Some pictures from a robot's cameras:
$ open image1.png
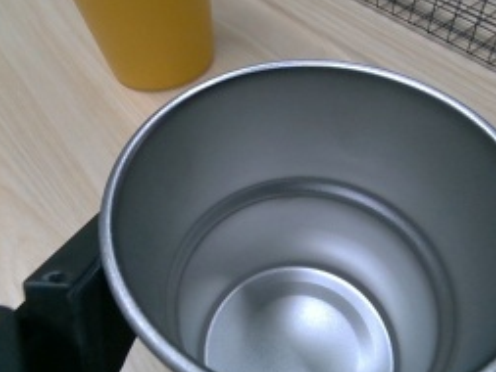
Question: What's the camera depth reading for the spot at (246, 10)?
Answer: About 27.8 centimeters.

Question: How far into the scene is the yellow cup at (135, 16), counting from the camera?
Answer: About 19.6 centimeters.

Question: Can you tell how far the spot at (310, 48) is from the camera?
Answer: About 24.8 centimeters.

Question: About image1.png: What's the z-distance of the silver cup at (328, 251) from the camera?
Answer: About 12.5 centimeters.

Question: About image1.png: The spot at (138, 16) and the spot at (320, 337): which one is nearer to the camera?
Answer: The spot at (320, 337).

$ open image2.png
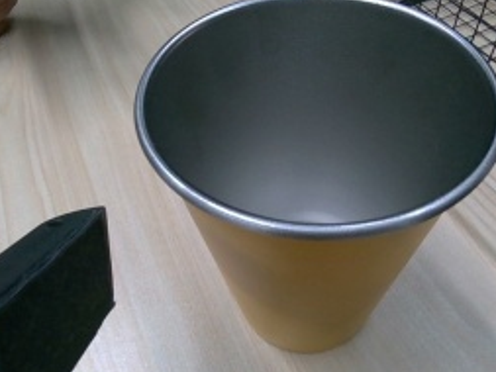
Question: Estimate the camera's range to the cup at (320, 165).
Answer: About 16.6 centimeters.

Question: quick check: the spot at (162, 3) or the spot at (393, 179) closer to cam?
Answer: The spot at (393, 179).

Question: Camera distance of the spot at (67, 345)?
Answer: About 7.5 centimeters.

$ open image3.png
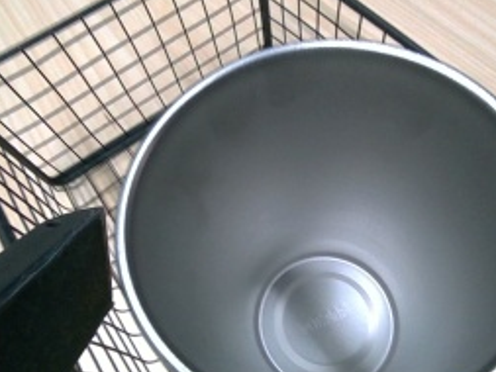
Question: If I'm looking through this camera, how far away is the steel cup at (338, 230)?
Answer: About 13.0 centimeters.

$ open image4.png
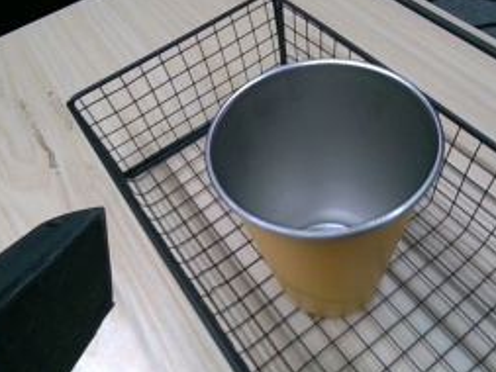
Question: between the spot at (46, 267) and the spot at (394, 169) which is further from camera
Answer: The spot at (394, 169).

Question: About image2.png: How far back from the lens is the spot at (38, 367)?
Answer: About 6.7 centimeters.

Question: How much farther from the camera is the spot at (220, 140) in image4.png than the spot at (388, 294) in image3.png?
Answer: 4.9 centimeters.

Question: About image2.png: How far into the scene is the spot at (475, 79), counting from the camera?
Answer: About 10.2 centimeters.

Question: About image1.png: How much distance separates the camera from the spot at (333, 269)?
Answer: About 12.6 centimeters.

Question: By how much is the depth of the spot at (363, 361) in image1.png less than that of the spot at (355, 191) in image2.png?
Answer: 5.7 centimeters.

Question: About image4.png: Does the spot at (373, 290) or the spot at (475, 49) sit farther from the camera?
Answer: The spot at (475, 49).

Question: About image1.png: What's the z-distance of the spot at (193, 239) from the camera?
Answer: About 10.5 centimeters.

